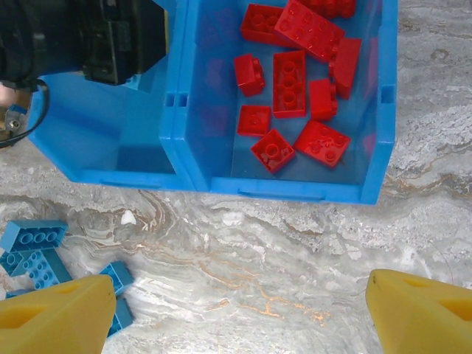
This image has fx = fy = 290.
Which is nearest the camera out of pixel (271,146) and pixel (69,343)? Pixel (69,343)
Which is nearest the camera out of pixel (59,240) and pixel (57,125)? Pixel (57,125)
Which is nearest the camera out of pixel (348,322) and pixel (389,302)? Pixel (389,302)
Please report the distance between the lens and the red legos @ (289,82). Roughly is fine. Don't use digits. Twenty-nine centimetres
How far away does pixel (74,150) sit from the point where this was shot? Roughly is fine. Don't use digits. Twenty-nine centimetres
